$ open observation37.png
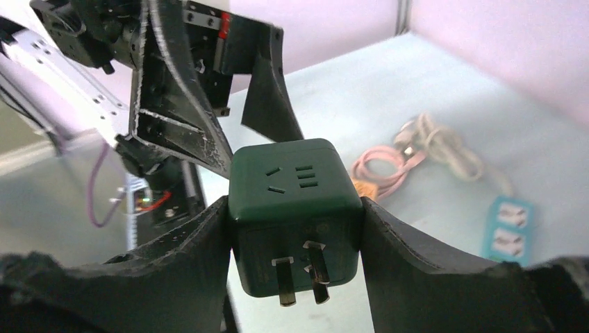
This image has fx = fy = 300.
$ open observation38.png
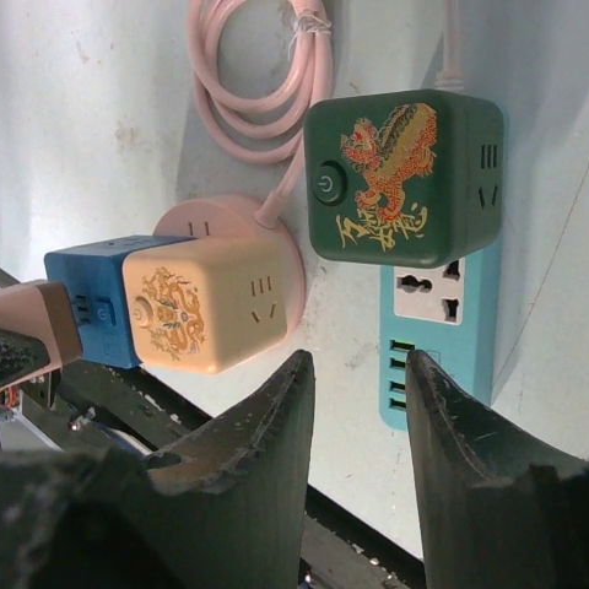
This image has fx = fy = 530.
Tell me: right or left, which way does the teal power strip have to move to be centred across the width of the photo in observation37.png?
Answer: Left
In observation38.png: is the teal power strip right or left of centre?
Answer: Right
